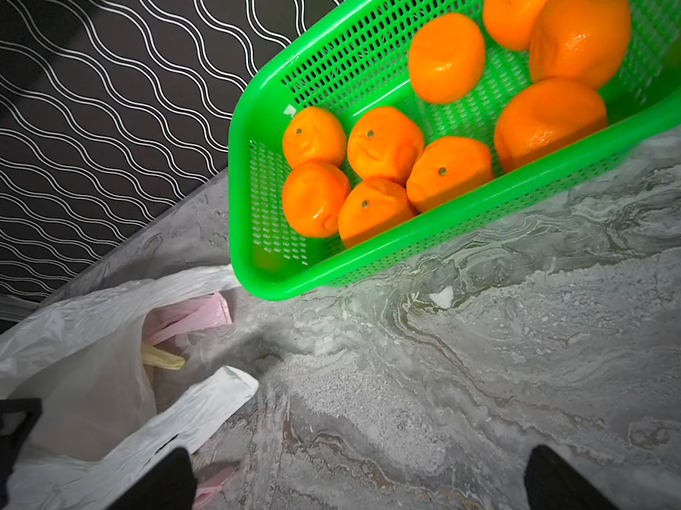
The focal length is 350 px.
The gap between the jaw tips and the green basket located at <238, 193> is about 12.1 inches.
